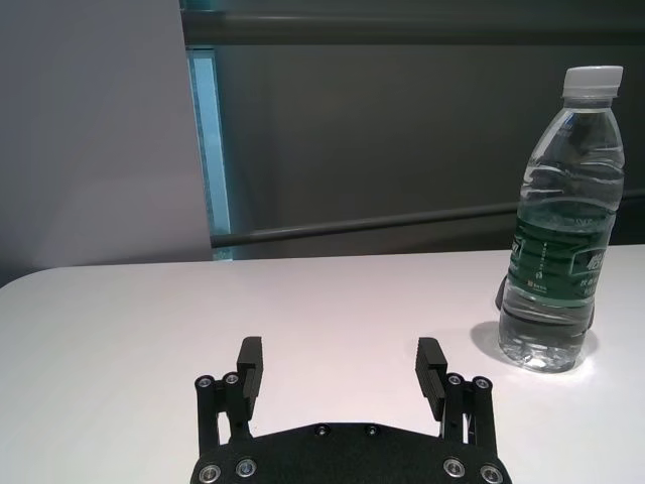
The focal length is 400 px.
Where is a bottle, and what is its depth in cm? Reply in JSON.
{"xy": [571, 187], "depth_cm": 26.2}
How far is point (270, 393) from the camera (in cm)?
29.5
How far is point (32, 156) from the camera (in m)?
0.478
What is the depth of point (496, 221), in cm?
95.2
